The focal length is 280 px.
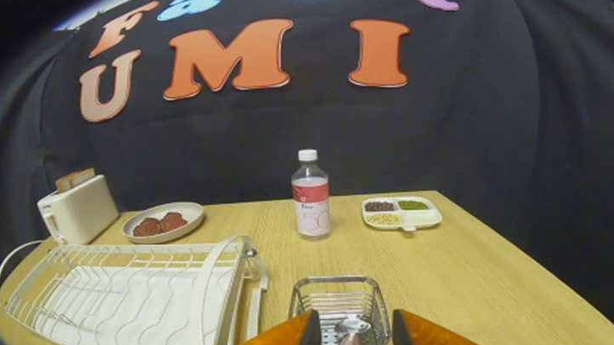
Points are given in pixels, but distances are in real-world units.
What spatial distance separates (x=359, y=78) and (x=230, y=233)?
53.5cm

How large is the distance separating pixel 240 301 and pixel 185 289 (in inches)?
3.83

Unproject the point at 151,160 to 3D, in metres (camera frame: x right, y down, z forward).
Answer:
(-0.459, -0.059, 0.742)

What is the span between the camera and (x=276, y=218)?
624 mm

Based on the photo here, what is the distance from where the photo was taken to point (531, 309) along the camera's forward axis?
0.219m

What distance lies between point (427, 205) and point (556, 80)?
0.651m

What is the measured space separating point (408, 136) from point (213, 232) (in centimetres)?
56.2

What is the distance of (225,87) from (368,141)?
416 millimetres

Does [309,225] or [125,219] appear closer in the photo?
[309,225]

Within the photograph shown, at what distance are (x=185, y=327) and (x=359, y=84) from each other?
70.0 cm

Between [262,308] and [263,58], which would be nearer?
[262,308]

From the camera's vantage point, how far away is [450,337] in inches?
3.35

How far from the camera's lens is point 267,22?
0.655 meters

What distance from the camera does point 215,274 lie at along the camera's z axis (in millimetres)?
378

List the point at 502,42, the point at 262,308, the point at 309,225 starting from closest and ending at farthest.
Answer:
the point at 262,308, the point at 309,225, the point at 502,42

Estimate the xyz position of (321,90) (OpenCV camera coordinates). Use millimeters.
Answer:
(32, -245, 702)

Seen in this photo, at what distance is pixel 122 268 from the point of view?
39.6 cm

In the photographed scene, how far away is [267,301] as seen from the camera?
30.6 cm

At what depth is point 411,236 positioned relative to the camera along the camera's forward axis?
47.8 centimetres

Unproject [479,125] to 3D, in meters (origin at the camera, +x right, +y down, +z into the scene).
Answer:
(0.491, -0.180, 0.703)

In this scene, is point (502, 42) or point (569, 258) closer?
point (569, 258)

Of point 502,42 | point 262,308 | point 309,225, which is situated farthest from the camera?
point 502,42

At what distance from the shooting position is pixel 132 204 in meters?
0.772
